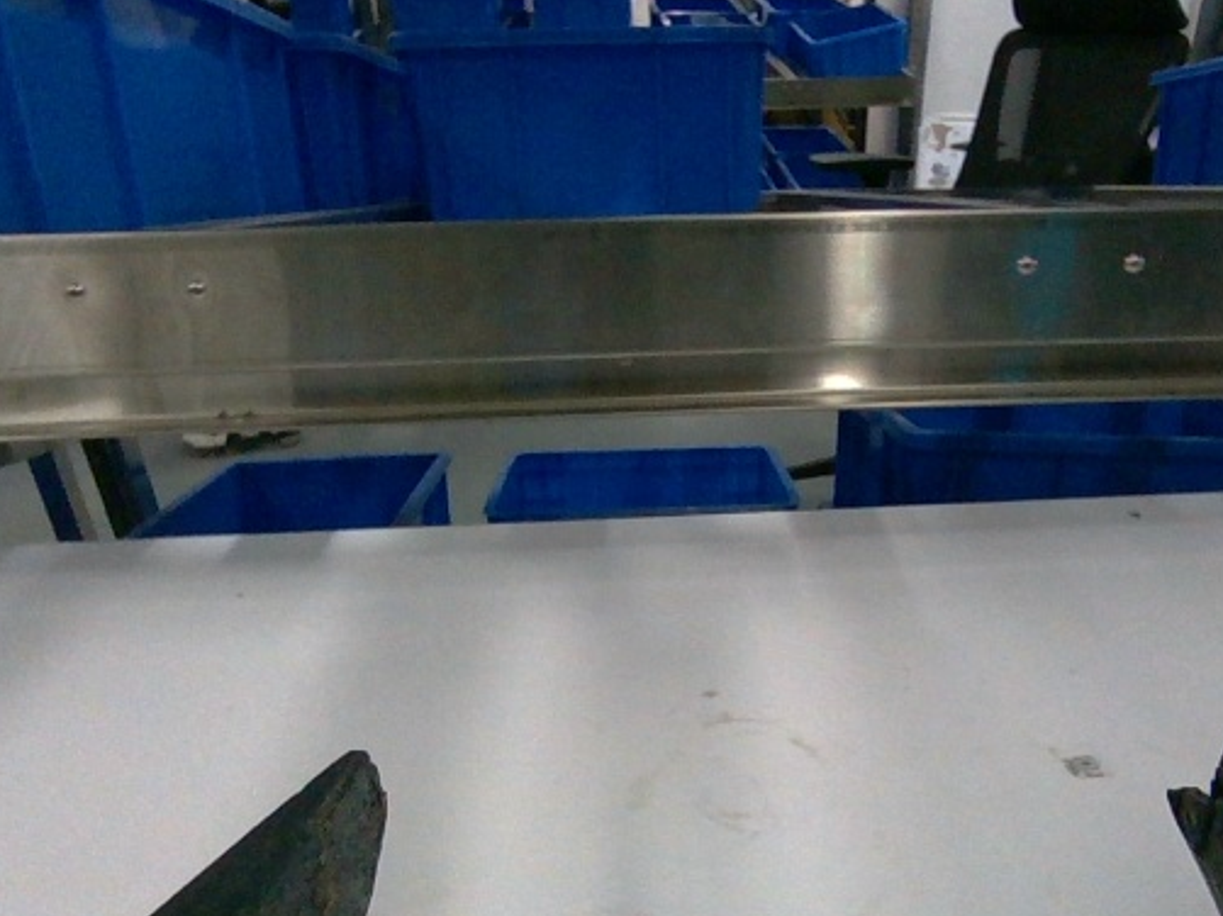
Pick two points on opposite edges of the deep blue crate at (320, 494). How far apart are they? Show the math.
True size ≈ 35.8 cm
Edges: (179, 501), (447, 488)
Size in pixels = √((447 - 179)² + (501 - 488)²) = 268 px
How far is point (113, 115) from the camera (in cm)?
54.3
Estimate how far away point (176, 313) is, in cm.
47.0
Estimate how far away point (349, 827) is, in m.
0.09
